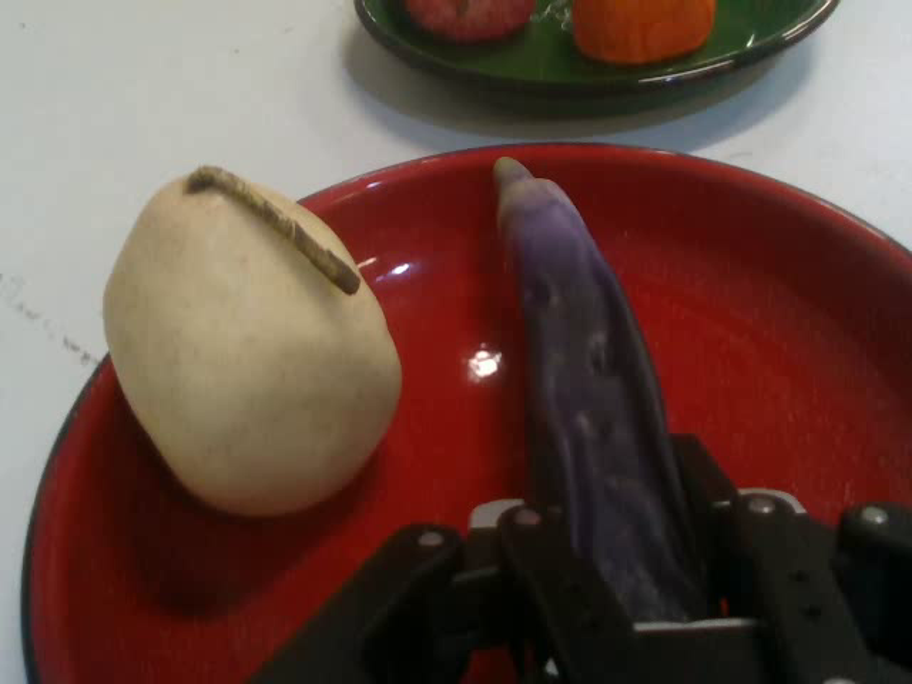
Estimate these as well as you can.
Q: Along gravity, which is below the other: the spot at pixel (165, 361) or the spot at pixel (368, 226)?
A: the spot at pixel (368, 226)
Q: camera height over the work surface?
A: 20.5 centimeters
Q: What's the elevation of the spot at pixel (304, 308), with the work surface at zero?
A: 7.3 centimeters
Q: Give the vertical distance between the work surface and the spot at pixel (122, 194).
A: 0.0 centimeters
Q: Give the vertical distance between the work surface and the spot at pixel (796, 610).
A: 10.5 centimeters
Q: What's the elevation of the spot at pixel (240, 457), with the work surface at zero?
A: 4.6 centimeters
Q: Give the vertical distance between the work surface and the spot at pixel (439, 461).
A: 0.0 centimeters
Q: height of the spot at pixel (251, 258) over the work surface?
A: 8.4 centimeters
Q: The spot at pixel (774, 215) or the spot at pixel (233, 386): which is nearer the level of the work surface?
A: the spot at pixel (774, 215)
